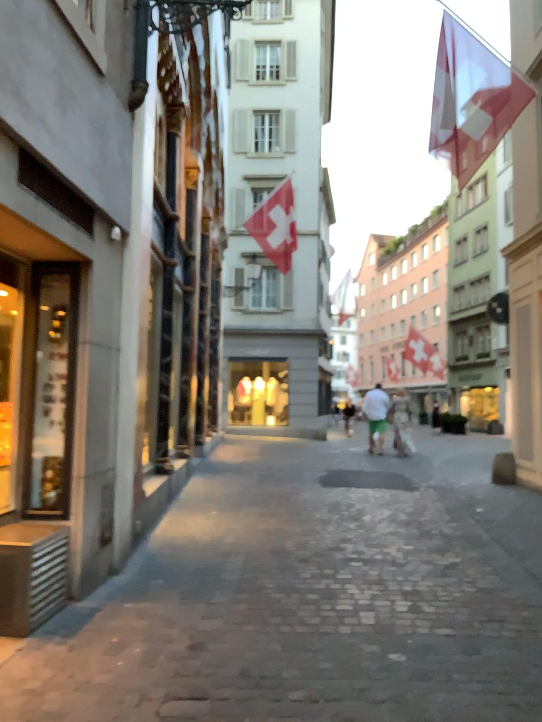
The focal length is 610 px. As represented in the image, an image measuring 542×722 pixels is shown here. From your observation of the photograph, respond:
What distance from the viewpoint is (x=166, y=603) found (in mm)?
3811

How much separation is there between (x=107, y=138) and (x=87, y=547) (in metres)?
2.81

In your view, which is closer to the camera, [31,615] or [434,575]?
[31,615]

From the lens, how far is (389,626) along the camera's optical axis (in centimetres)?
345

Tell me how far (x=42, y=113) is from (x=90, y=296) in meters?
1.35

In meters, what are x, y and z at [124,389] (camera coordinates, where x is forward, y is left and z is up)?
(4.47, 1.07, -0.26)

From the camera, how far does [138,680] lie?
9.26 feet

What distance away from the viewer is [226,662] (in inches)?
118

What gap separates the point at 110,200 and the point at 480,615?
11.9 ft

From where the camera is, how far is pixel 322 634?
3.33 m

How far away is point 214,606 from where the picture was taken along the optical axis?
377cm

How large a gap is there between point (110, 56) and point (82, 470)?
9.30 ft

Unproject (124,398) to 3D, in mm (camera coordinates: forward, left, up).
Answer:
(4484, 1071, -328)

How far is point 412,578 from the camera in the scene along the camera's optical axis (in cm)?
432

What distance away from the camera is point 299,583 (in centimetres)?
421

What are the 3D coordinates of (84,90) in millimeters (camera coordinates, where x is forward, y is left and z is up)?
(3773, 1146, 1628)

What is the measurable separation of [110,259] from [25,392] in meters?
1.08

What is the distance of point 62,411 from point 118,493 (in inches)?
31.9

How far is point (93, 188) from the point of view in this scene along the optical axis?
3969mm
